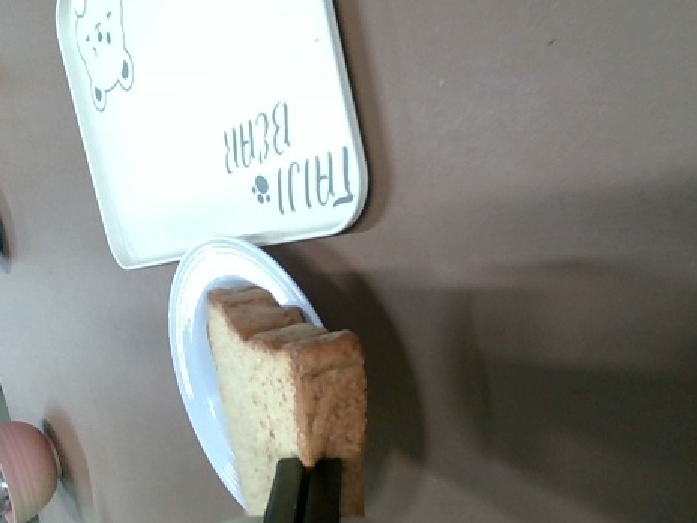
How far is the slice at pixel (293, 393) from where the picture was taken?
~15.9 cm

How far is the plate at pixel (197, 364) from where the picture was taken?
~46.5 cm

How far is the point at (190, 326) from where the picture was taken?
~45.6 cm

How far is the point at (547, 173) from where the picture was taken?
~24.6 cm

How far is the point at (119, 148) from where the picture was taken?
~55.1 cm

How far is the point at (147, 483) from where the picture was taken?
~71.6 cm

